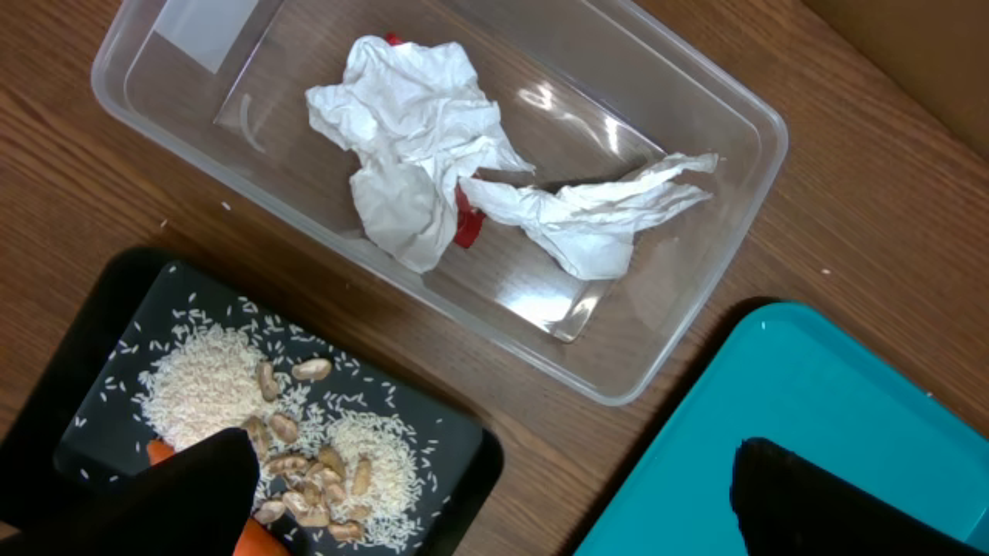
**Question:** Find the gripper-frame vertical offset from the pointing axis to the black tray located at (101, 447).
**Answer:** Down: 17 centimeters

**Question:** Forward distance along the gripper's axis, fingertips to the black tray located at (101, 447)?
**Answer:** Approx. 18 centimeters

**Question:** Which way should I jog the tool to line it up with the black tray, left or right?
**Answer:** Left

